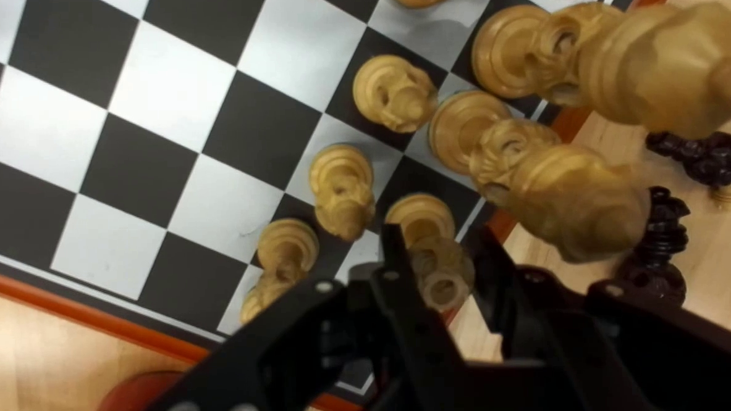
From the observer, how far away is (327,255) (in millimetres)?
222

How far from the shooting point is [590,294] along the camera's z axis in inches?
4.84

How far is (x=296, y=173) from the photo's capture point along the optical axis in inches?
8.11

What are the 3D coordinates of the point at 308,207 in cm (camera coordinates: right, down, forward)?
(-2.7, 0.1, 21.1)

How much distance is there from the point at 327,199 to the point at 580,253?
0.269ft

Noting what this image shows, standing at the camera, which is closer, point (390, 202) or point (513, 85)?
point (513, 85)

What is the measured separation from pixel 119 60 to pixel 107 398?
0.581 ft

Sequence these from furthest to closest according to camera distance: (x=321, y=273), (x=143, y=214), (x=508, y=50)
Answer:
(x=321, y=273)
(x=143, y=214)
(x=508, y=50)

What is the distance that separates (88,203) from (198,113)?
6.5 cm

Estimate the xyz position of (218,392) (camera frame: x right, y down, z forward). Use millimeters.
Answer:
(-27, 34, 82)

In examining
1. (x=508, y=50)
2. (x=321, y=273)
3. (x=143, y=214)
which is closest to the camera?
(x=508, y=50)

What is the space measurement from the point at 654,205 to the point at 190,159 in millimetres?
224

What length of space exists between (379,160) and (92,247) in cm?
13.8

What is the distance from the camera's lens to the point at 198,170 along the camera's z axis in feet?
0.658

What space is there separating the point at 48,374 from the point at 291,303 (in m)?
0.217

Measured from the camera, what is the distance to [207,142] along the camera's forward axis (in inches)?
7.77

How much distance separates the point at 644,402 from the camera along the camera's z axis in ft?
0.247

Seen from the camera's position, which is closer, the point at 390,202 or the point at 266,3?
the point at 266,3

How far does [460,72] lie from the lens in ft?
0.649

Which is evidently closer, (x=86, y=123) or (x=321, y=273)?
(x=86, y=123)

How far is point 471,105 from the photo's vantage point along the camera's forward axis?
7.48 inches

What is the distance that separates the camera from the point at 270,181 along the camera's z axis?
0.206 meters

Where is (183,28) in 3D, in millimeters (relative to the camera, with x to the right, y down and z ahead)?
(-74, -72, 182)
